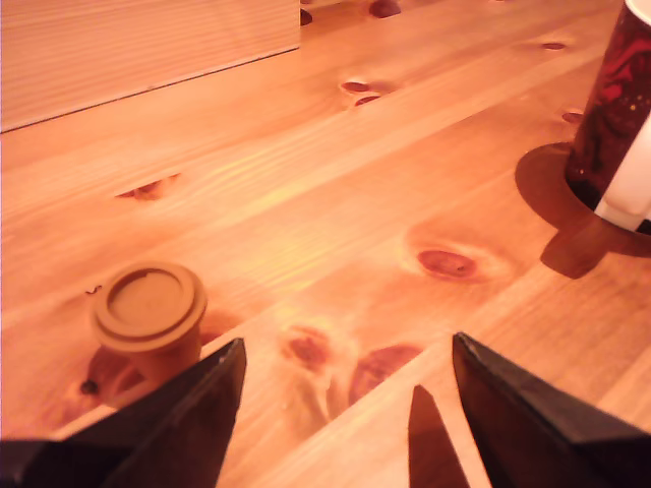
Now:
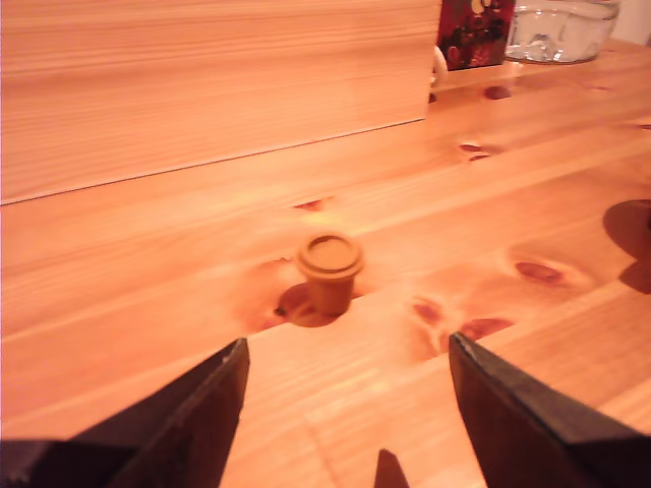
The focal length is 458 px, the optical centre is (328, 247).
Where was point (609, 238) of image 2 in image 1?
[525, 202]
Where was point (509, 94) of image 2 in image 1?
[398, 9]
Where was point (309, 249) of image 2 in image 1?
[112, 302]
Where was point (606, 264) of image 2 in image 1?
[525, 241]
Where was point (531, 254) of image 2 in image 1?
[437, 237]
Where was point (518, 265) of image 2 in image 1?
[422, 257]
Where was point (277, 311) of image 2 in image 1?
[85, 387]
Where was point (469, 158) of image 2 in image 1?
[355, 101]
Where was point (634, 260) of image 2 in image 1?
[555, 231]
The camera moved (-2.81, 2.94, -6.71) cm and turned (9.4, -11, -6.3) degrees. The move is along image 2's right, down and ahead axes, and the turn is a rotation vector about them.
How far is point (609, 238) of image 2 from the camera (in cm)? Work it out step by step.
Same point in image 1: (525, 202)
Lens distortion: small
Corrected for the turn = (525, 202) rotated by (-9.4, 11, 6.3) degrees = (640, 306)
Parallax in y = 306 - 238 = 68 px
Pixels from centre = 306 - 247 = 59 px
Depth = (focal length · move down - pixels from centre · move ahead) / parallax = (458 · 2.94 - 59 · (-6.71)) / 68 = (1346.52 - (-395.89)) / 68 = 1742.41 / 68 = 25.6 cm
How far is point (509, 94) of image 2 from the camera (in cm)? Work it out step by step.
Same point in image 1: (398, 9)
Lens distortion: small
Corrected for the turn = (398, 9) rotated by (-9.4, 11, 6.3) degrees = (506, 102)
Parallax in y = 102 - 94 = 8 px, too small to triangulate
Estimated depth ≈ 44.7 cm
